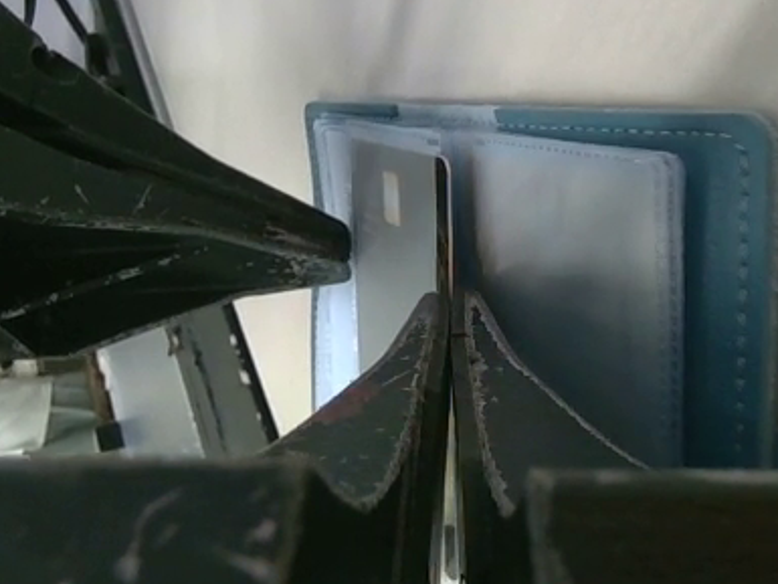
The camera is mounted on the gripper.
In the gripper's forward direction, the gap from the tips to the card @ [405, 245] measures 2.3 cm.
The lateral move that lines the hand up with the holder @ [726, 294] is 3.6 cm to the right.
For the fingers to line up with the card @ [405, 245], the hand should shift 1.1 cm to the left.
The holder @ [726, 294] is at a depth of 10.2 cm.
